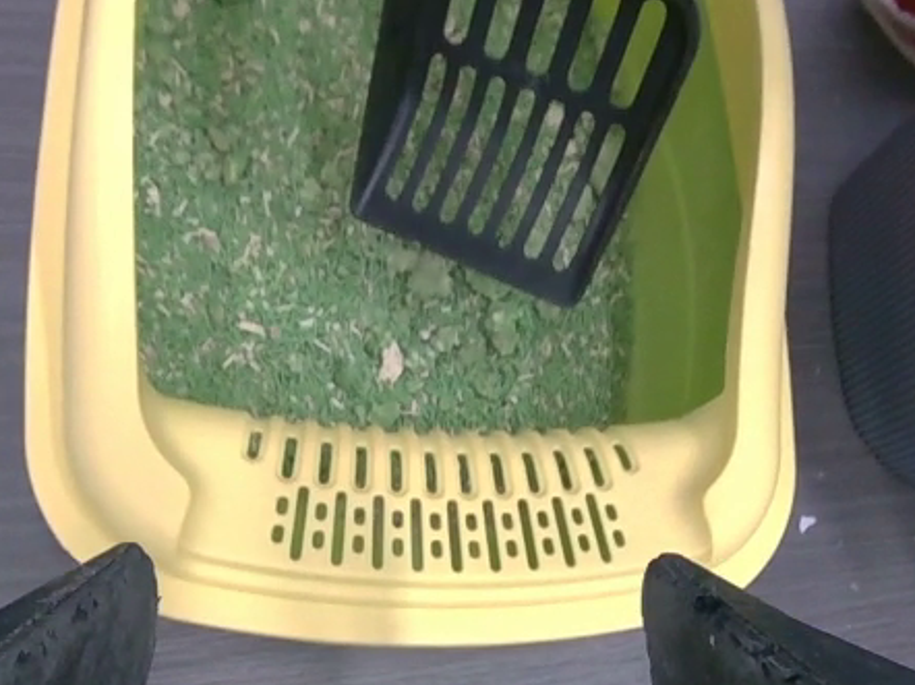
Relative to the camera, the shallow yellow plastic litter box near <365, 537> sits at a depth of 289 millimeters.
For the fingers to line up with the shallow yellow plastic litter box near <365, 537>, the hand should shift 12 millimeters left.
